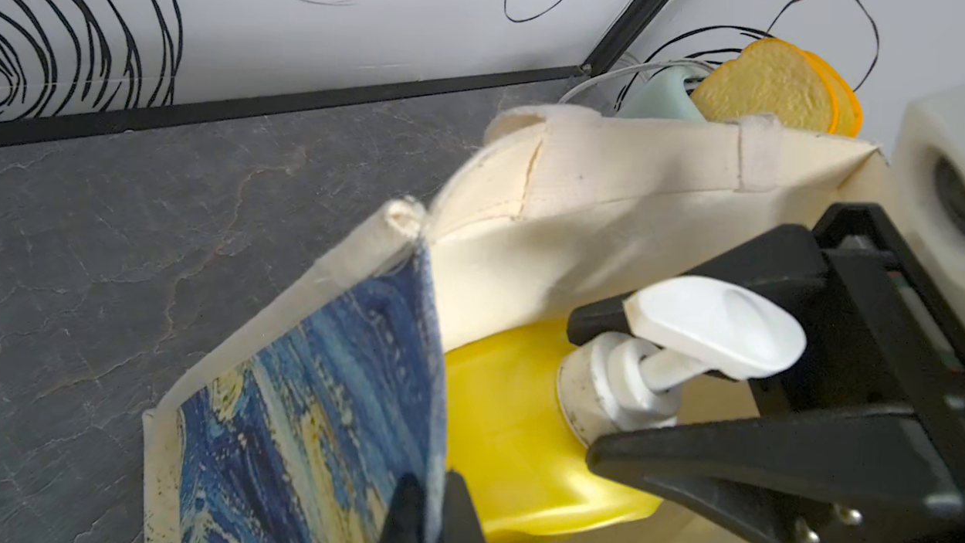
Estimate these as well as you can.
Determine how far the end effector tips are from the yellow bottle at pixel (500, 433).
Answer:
0.082 metres
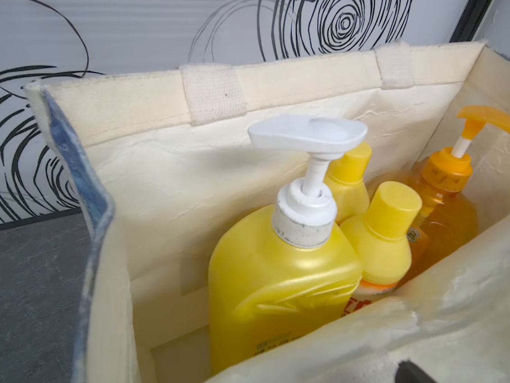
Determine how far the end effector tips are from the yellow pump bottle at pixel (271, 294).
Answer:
0.075 metres
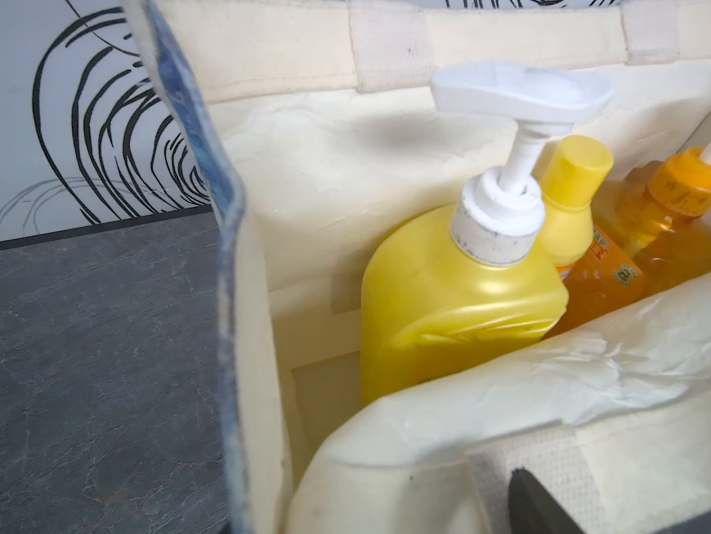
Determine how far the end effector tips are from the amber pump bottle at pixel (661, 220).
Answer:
0.230 metres
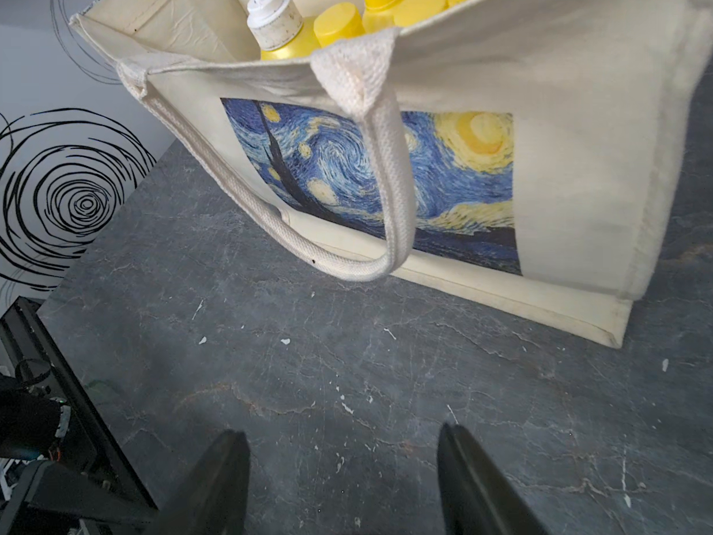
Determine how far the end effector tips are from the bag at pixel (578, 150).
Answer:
0.149 metres
